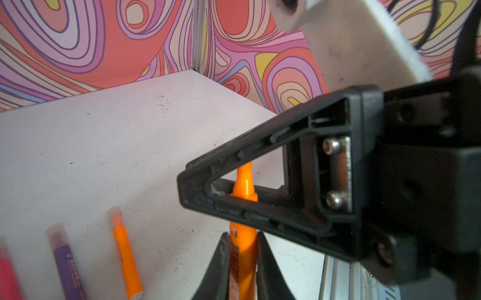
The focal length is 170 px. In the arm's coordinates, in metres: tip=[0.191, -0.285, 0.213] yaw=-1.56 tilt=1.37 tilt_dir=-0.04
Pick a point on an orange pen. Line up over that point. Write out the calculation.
Orange pen: pixel (243, 249)
Spot straight below the gripper: (241, 242)
Offset right in the image ≈ -0.001 m
Offset up in the image ≈ -0.006 m
Image right, in the arm's axes = (cos(yaw), sin(yaw)) = (cos(-1.56), sin(-1.56)) = (0.011, -1.000)
Image up, in the arm's axes = (-sin(yaw), cos(yaw)) = (1.000, 0.011)
Move = offset right · image right + offset up · image up = -0.001 · (0.011, -1.000) + (-0.006) · (1.000, 0.011) = (-0.006, 0.001) m
Target = tip + move = (0.191, -0.285) + (-0.006, 0.001) = (0.185, -0.284) m
Distance to move = √((-0.006)² + 0.001²) = 0.006 m
Lined up to begin with (within 0.02 m)? 0.006 < 0.02, so yes
